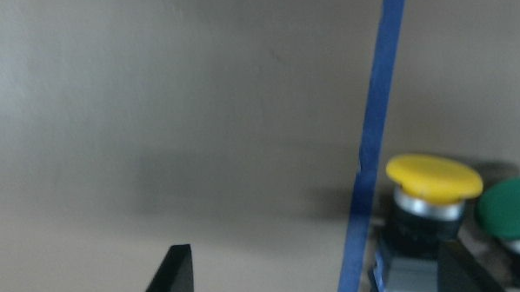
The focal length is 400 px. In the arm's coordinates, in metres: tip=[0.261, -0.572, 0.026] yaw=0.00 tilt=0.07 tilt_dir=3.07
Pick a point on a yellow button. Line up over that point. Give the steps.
Yellow button: pixel (437, 180)
Spot straight below the gripper: (311, 215)
Offset right in the picture ≈ 0.056 m
Offset up in the picture ≈ 0.022 m
Picture right, in the arm's axes = (cos(yaw), sin(yaw)) = (cos(0.00), sin(0.00)) = (1.000, 0.000)
Picture up, in the arm's axes = (-sin(yaw), cos(yaw)) = (0.000, 1.000)
Move = offset right × picture right + offset up × picture up = 0.056 × (1.000, 0.000) + 0.022 × (0.000, 1.000) = (0.056, 0.022) m
Target = tip + move = (0.261, -0.572) + (0.056, 0.022) = (0.317, -0.550) m
Length of the move = √(0.056² + 0.022²) = 0.060 m
Lined up already (within 0.02 m)? 0.060 ≥ 0.02, so no
